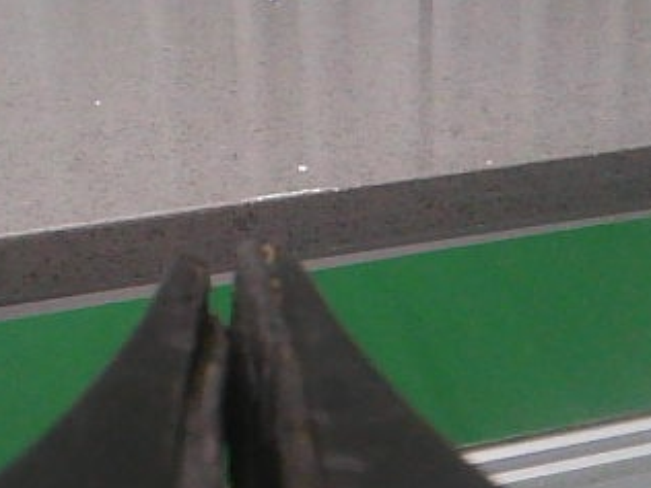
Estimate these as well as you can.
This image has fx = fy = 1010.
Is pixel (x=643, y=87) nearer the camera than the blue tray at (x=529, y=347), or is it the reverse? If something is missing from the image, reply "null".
null

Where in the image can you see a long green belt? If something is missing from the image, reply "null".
(x=606, y=309)

